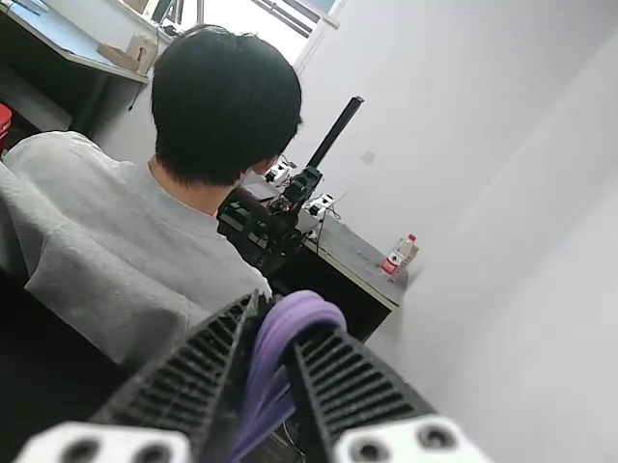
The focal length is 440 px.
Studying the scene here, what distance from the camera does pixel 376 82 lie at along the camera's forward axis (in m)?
2.209

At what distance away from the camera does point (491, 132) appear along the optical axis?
6.897 ft

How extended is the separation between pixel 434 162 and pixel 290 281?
3.052ft

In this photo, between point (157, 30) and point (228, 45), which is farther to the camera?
point (157, 30)

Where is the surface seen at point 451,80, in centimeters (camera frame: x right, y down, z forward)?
(71.3, -70.7, 211.3)

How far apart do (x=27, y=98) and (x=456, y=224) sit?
2.496m

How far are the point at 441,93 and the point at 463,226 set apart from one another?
662mm

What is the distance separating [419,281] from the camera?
220.7 centimetres

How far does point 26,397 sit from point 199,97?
38.7cm

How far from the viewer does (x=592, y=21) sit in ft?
6.408

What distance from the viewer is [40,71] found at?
8.142ft

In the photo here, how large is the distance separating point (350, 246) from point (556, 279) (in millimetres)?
925

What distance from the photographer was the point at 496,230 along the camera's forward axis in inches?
73.24

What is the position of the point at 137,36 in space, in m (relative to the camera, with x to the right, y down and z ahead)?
(-0.919, -1.064, 2.446)

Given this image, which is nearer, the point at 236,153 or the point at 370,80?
the point at 236,153

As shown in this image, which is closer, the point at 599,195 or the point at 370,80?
the point at 599,195

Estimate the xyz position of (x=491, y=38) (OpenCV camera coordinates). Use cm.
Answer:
(88.1, -88.4, 205.1)

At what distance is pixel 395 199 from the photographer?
226.4 centimetres

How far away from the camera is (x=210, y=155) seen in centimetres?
57.4

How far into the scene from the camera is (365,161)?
2.279 m

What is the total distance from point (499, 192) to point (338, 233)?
77.7 centimetres

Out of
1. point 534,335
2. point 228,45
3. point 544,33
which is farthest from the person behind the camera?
point 544,33

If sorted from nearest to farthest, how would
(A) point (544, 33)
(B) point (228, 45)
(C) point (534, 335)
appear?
(B) point (228, 45)
(C) point (534, 335)
(A) point (544, 33)
